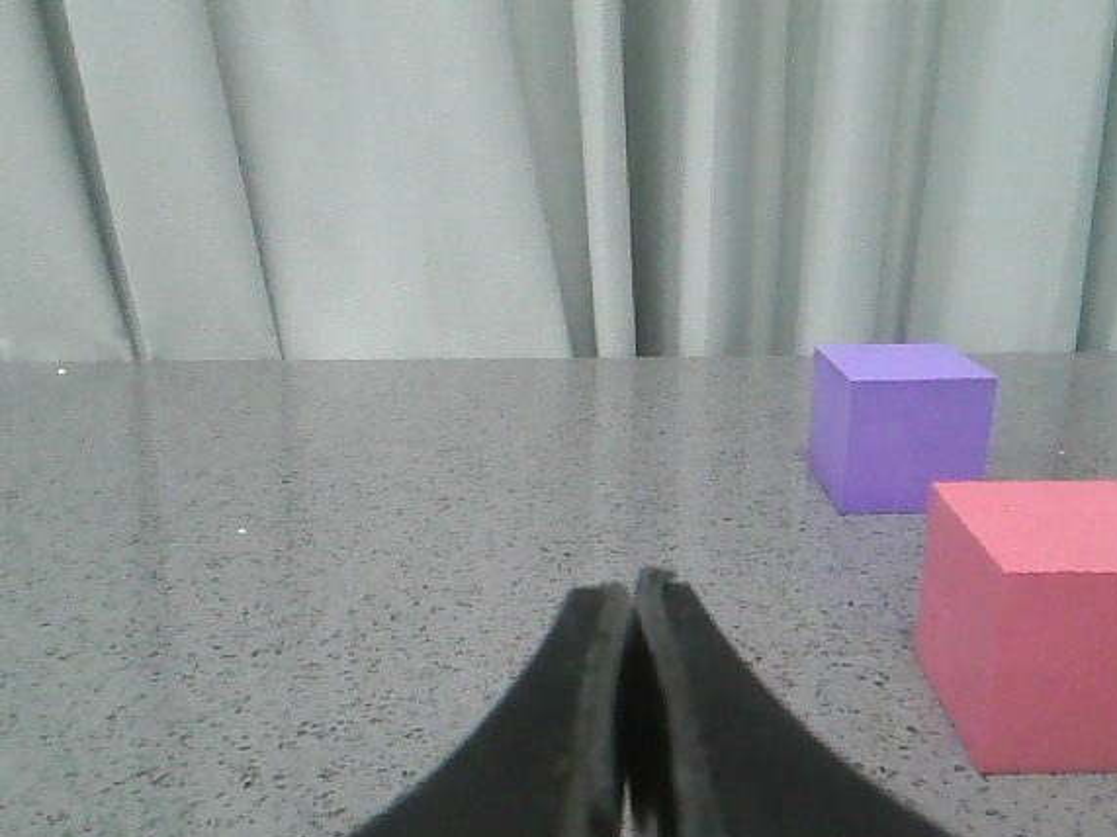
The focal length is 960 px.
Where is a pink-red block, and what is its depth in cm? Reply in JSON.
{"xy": [1080, 620], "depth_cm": 23.8}
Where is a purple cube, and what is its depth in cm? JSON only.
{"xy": [902, 411], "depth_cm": 39.5}
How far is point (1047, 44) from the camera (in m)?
0.611
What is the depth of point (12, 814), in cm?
24.0
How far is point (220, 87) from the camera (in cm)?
59.5
